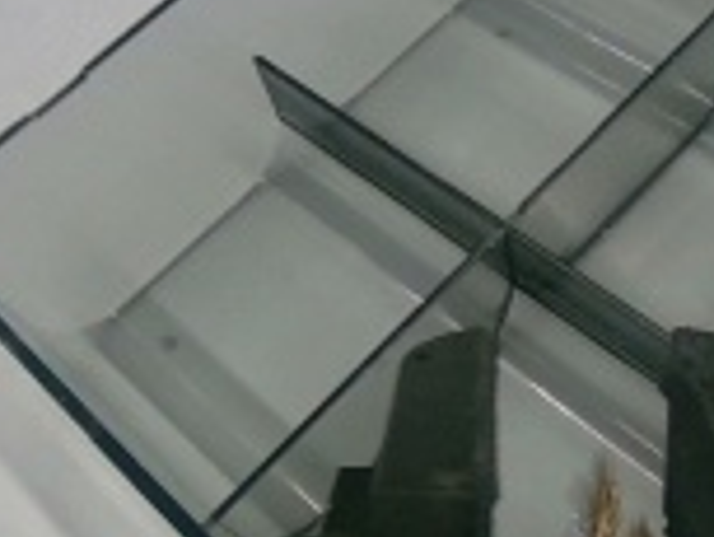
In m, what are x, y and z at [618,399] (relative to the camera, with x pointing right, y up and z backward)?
(0.041, -0.020, -0.153)

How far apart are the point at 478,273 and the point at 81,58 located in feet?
0.404

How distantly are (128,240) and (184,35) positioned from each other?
0.123 feet

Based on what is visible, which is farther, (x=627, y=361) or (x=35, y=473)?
(x=35, y=473)

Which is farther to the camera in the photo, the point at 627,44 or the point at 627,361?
the point at 627,44

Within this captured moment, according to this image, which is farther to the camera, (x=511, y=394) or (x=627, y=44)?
(x=627, y=44)

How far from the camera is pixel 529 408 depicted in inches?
6.22

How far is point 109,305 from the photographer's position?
0.617ft

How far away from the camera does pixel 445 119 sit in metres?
0.195

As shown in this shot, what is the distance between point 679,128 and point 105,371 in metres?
0.109

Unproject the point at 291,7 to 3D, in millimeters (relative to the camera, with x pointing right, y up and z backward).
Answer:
(-10, 44, -180)

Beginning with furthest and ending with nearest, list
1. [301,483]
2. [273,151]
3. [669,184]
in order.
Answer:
[273,151] > [669,184] > [301,483]

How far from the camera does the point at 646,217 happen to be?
0.171 metres

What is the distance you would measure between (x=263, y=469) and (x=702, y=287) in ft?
0.251

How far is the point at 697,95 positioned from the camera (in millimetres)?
168

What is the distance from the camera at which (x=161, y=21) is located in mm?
165

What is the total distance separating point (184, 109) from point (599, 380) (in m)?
0.082

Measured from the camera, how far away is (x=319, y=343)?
0.176m

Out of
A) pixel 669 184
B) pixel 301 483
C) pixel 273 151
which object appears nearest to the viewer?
pixel 301 483

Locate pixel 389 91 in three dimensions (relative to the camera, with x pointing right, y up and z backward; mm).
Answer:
(7, 34, -202)

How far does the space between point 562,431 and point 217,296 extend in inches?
2.69

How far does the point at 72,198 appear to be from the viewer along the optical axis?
0.560 ft

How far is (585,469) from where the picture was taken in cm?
15.0
